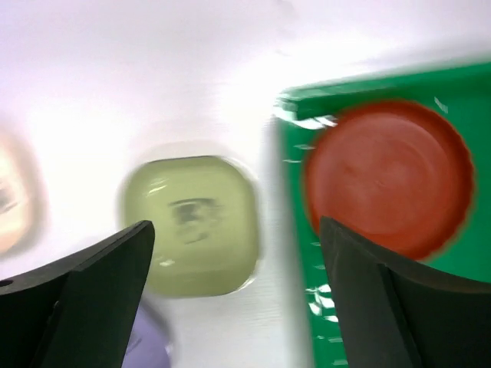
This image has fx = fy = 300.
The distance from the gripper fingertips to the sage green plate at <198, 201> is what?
19 centimetres
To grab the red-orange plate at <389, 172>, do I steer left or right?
Right
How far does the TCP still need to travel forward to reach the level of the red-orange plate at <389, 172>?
13 centimetres
